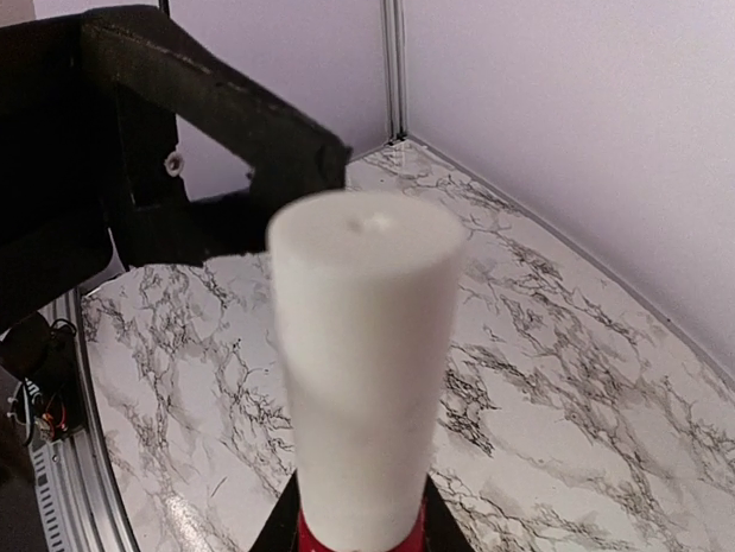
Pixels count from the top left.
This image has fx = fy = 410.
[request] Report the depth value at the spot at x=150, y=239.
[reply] ~97 mm
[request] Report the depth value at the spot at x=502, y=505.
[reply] ~356 mm
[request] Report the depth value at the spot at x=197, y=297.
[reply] ~569 mm
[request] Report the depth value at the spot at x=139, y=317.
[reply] ~551 mm
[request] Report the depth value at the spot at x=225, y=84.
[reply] ~60 mm
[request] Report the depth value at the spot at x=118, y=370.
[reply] ~487 mm
